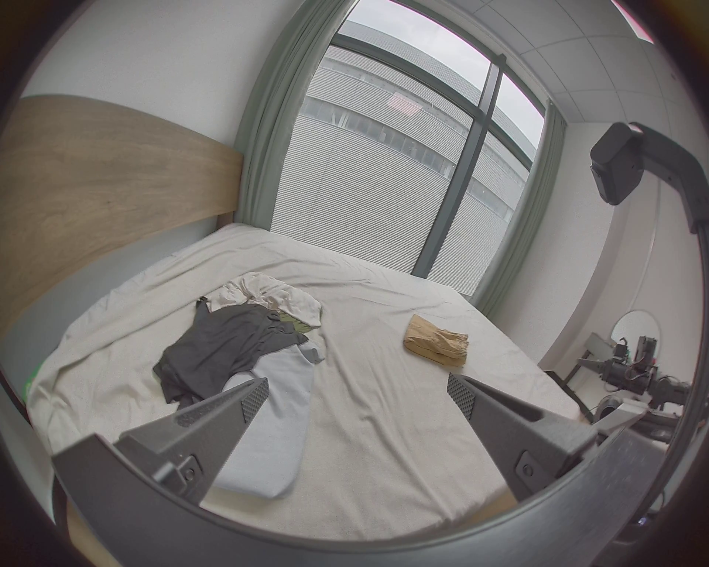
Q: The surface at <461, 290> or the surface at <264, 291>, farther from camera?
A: The surface at <461, 290>
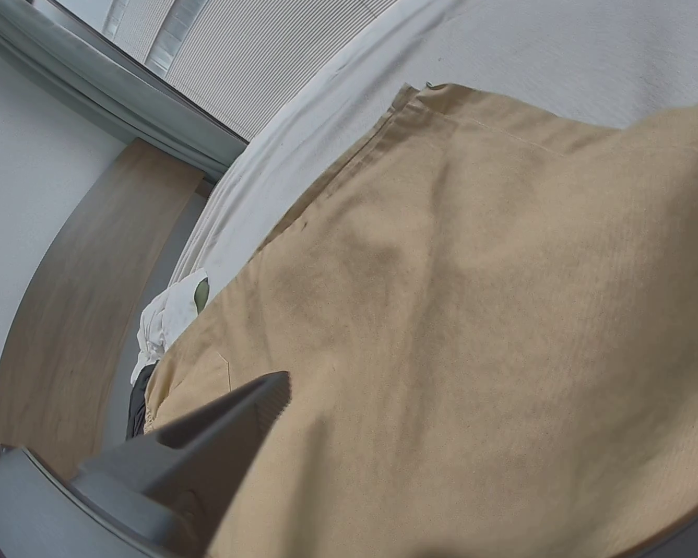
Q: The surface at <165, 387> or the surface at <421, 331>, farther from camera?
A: The surface at <165, 387>
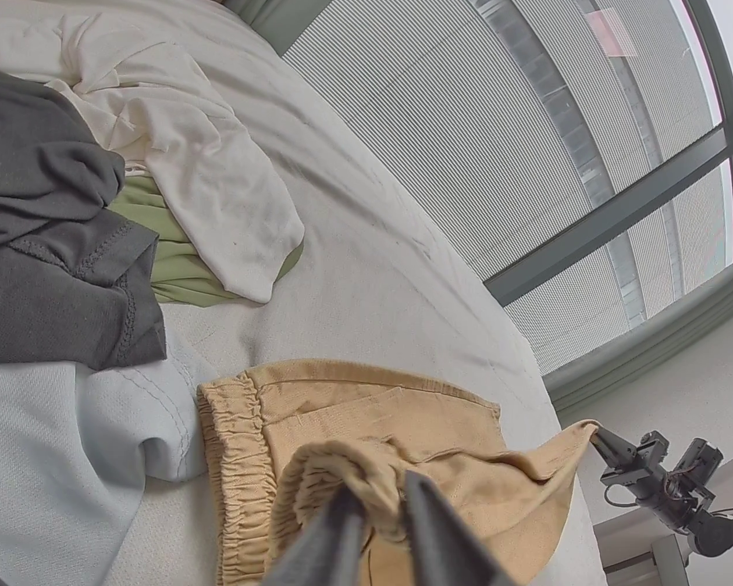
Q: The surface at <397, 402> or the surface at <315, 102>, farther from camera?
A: The surface at <315, 102>
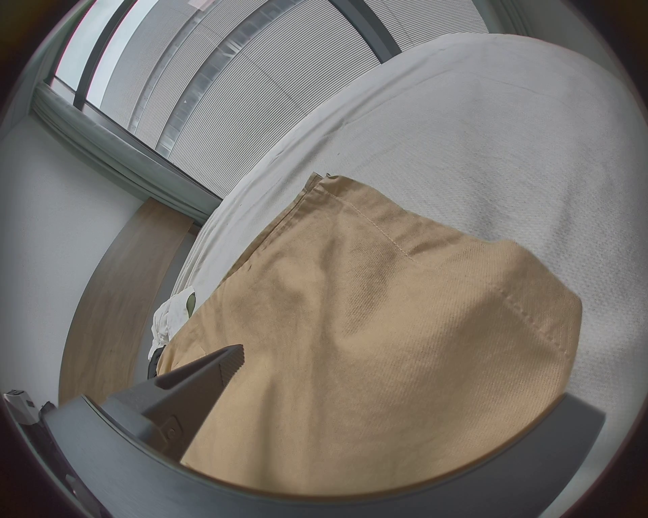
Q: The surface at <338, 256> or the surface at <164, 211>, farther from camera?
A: The surface at <164, 211>
